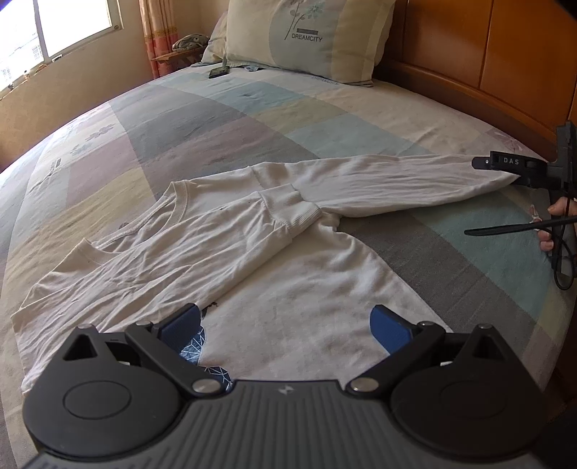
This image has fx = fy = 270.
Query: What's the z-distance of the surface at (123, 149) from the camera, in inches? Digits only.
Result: 19.0
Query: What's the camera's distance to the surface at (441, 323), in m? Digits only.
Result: 0.202
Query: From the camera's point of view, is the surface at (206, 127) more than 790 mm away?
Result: no
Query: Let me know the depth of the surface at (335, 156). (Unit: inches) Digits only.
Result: 15.4
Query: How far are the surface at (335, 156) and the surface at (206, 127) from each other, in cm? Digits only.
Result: 27.1
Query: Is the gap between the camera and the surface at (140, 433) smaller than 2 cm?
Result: no
